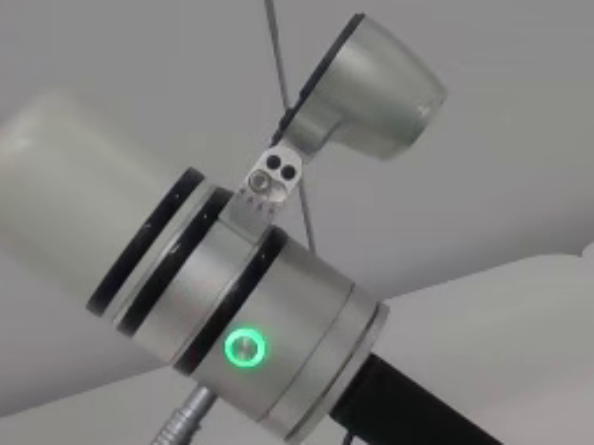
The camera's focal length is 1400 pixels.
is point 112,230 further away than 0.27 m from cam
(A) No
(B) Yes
B

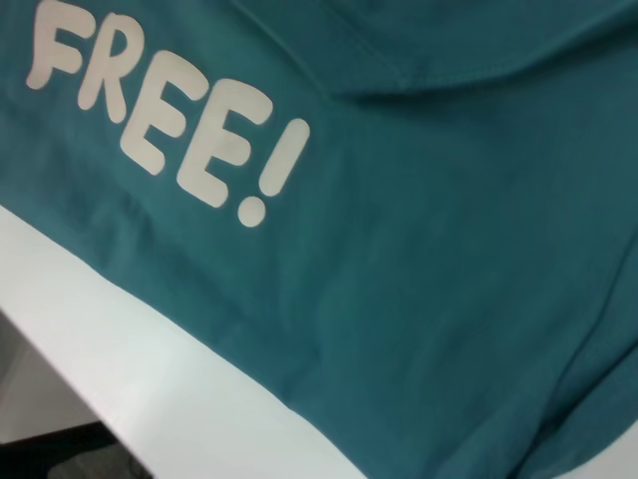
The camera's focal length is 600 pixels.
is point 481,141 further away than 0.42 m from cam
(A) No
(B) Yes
A

